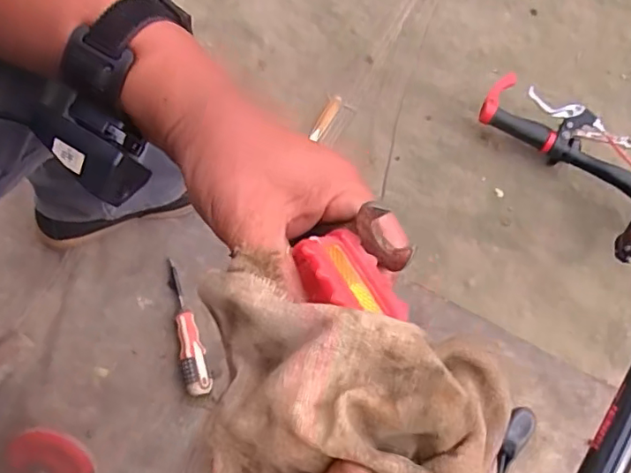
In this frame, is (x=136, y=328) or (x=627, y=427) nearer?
(x=627, y=427)

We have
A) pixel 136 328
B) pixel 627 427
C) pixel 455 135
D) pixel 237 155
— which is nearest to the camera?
pixel 237 155

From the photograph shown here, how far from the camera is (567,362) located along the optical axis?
79.2 centimetres

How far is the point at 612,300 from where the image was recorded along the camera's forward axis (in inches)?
31.24

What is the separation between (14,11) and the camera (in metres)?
0.296

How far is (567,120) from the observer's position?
0.791 metres

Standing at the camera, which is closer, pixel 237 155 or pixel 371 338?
pixel 371 338

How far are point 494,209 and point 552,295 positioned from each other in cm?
15.0

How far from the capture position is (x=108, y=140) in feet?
1.021

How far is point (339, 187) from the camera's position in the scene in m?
0.268

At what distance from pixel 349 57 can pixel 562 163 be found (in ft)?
1.197

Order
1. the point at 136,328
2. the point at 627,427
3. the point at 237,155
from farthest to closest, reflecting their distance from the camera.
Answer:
the point at 136,328, the point at 627,427, the point at 237,155

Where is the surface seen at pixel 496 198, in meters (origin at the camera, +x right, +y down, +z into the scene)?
(0.274, -0.058, 0.842)

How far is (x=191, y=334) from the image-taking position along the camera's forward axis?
2.476ft

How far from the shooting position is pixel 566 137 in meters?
0.803

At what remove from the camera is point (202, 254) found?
2.679 ft

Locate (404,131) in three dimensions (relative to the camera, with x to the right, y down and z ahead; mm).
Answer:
(136, -160, 852)

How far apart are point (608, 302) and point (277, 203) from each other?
70.0 centimetres

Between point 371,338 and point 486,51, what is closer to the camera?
point 371,338

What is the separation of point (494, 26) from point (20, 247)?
2.590 ft

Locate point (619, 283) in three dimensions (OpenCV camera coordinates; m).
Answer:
(0.436, 0.068, 0.795)

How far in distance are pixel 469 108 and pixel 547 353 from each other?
0.384m

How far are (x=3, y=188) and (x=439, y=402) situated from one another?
388 mm
